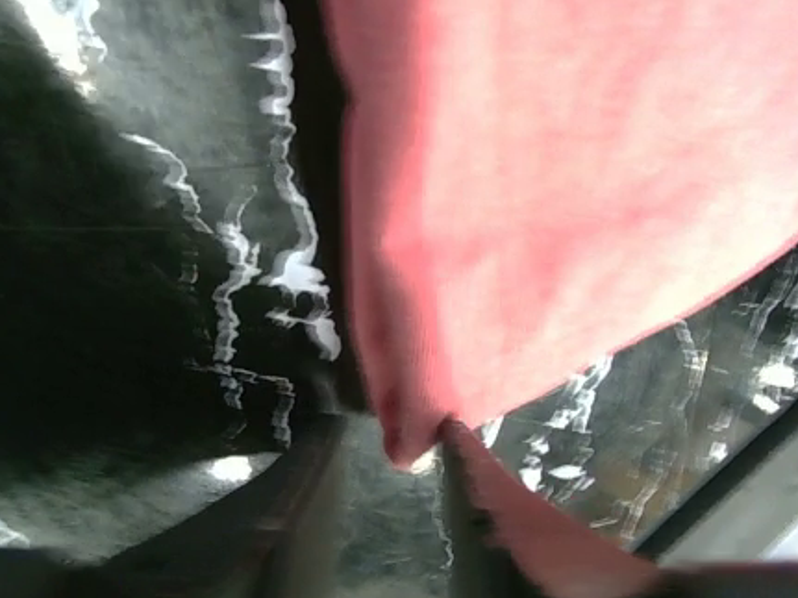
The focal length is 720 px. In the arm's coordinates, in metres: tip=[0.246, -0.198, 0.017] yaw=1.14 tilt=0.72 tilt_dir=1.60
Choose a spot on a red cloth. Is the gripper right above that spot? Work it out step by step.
Red cloth: at (617, 95)
Spot straight below the gripper: (386, 437)
Offset right in the picture ≈ 0.043 m
Offset up in the picture ≈ 0.065 m
Picture right, in the arm's axes = (cos(yaw), sin(yaw)) = (cos(1.14), sin(1.14)) = (0.418, 0.909)
Picture up, in the arm's axes = (-sin(yaw), cos(yaw)) = (-0.909, 0.418)
Move = offset right × picture right + offset up × picture up = 0.043 × (0.418, 0.909) + 0.065 × (-0.909, 0.418) = (-0.041, 0.066) m
Goal = tip + move = (0.246, -0.198) + (-0.041, 0.066) = (0.205, -0.132) m
Distance to move = √((-0.041)² + 0.066²) = 0.078 m
Lined up (within 0.02 m)? 0.078 ≥ 0.02, so no
